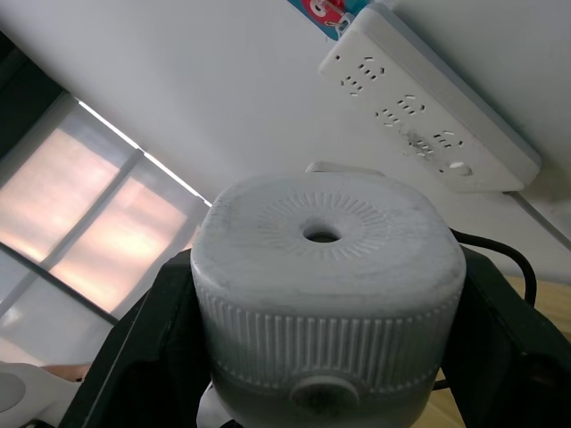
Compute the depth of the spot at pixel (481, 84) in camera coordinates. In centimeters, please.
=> 25 cm
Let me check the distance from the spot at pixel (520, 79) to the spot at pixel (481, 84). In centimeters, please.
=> 3 cm
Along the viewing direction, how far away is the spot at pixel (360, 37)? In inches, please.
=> 10 in
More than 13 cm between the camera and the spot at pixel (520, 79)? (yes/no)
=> yes
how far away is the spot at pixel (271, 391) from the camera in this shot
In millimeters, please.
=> 67 mm
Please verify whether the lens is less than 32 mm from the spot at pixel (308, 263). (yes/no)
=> no
